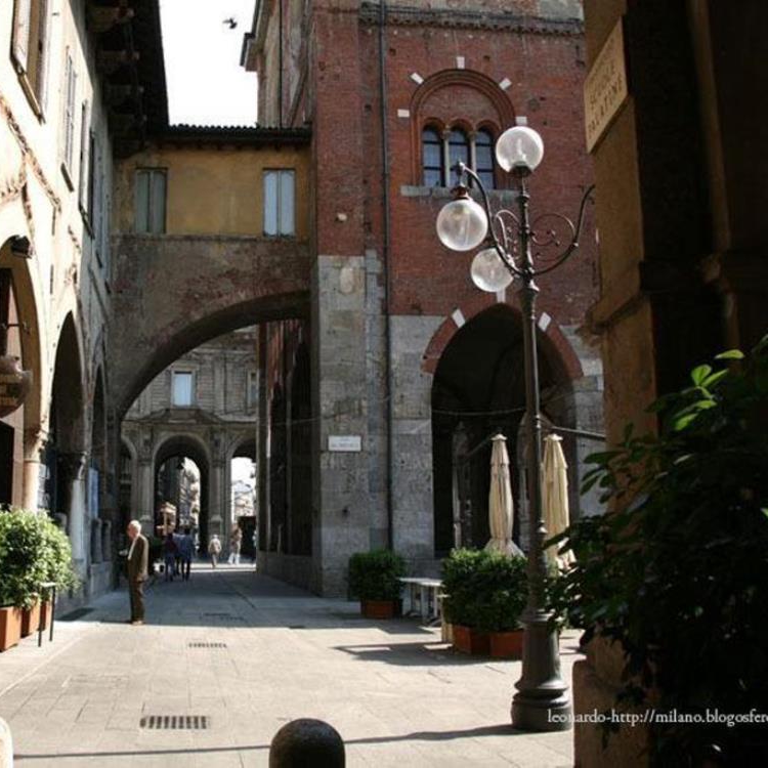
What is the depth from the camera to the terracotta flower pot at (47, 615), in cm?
1209.0
